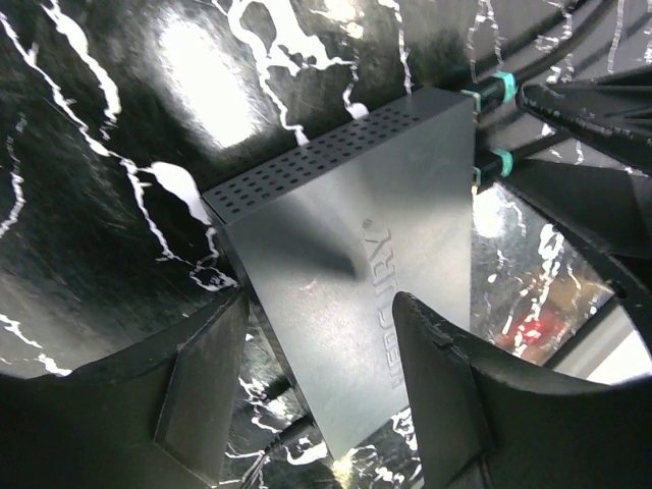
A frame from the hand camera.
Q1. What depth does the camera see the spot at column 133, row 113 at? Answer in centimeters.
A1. 10.8 cm

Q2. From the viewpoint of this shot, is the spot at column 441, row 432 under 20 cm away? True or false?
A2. True

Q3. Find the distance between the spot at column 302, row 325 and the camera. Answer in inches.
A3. 5.7 in

